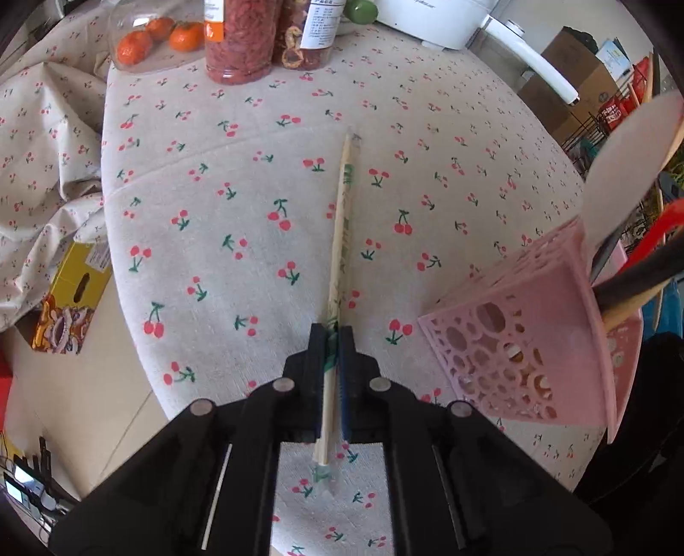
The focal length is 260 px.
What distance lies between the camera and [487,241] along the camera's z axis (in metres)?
0.169

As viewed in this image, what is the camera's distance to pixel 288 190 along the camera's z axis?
5.61 inches

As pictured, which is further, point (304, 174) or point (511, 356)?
point (304, 174)

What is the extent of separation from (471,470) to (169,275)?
0.467ft

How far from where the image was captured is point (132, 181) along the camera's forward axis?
12.1 centimetres

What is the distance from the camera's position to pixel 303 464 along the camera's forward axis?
0.102 m

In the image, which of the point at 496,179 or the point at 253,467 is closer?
the point at 253,467

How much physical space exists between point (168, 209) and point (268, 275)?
6.9 centimetres

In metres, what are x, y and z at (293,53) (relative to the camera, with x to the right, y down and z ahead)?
(-0.031, -0.181, 0.165)

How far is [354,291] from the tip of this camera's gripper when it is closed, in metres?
0.027

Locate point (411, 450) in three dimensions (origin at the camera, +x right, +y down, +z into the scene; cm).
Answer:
(2.0, 4.5, 5.1)

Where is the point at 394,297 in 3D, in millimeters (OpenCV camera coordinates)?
(35, 16, 140)

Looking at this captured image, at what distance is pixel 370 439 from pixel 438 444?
2.1 cm

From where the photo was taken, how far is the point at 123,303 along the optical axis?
0.107m

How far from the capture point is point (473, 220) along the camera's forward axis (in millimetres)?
171

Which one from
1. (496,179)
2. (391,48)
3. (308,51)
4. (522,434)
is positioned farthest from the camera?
(391,48)

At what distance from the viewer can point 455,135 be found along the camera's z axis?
201 millimetres

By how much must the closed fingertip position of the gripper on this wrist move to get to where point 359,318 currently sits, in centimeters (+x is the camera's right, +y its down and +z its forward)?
(1.5, -0.9, 0.1)

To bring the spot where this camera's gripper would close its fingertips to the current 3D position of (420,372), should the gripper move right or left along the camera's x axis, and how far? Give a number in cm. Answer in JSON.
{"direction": "right", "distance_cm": 4.9}

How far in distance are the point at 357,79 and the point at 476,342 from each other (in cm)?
22.9

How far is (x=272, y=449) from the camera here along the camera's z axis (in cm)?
5.4

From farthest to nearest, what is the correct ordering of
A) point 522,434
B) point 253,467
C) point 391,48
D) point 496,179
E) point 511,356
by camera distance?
point 391,48 → point 496,179 → point 522,434 → point 511,356 → point 253,467

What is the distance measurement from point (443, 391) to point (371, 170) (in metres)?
0.143

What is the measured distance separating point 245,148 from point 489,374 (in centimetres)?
18.1

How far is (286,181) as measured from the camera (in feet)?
0.473

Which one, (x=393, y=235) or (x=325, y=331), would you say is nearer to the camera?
(x=325, y=331)

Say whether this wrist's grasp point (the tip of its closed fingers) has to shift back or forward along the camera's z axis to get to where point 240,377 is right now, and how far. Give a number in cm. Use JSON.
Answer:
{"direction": "back", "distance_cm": 2.1}
